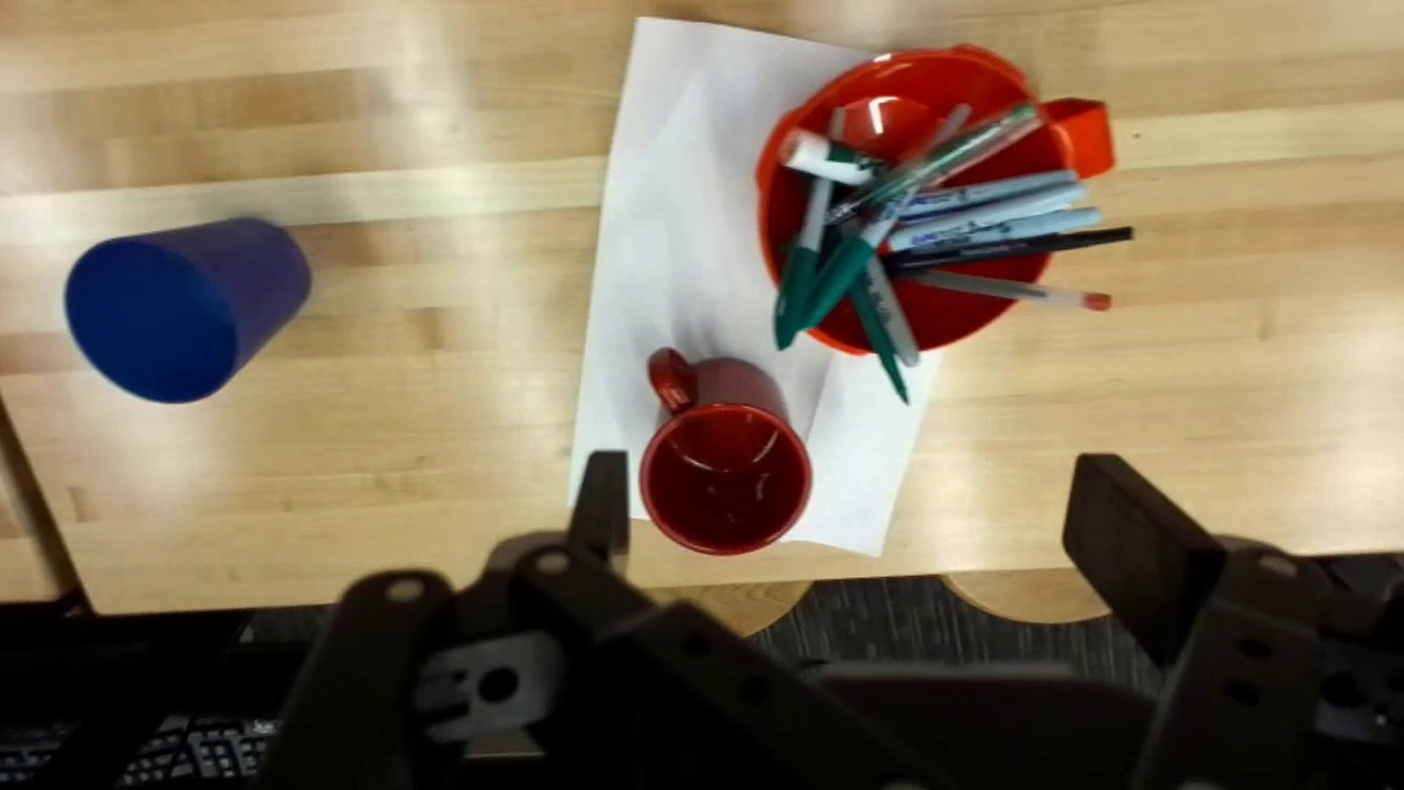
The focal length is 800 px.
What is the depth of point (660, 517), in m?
0.426
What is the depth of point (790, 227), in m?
0.403
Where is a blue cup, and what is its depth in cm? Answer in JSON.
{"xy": [182, 294], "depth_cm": 41.4}
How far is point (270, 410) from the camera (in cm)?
50.0
